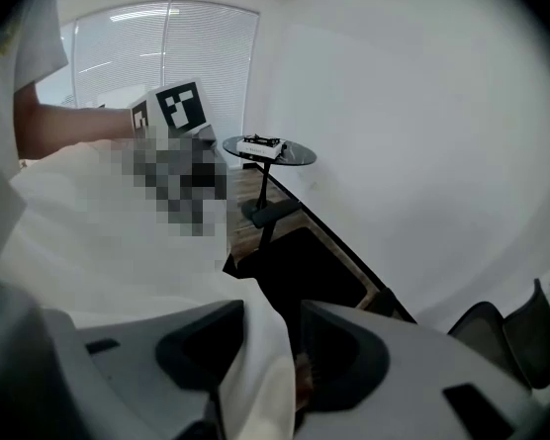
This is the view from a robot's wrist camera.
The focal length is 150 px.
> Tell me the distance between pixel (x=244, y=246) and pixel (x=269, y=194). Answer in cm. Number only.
88
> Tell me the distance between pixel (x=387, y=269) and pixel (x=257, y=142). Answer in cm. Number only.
145
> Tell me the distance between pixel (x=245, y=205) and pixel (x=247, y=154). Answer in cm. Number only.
90
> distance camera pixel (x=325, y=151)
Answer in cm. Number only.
135
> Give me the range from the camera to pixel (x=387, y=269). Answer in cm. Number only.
109
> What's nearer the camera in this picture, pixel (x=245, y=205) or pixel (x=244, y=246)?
pixel (x=244, y=246)
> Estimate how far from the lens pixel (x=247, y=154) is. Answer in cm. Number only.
94
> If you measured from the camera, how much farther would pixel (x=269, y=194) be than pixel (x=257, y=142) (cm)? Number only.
107
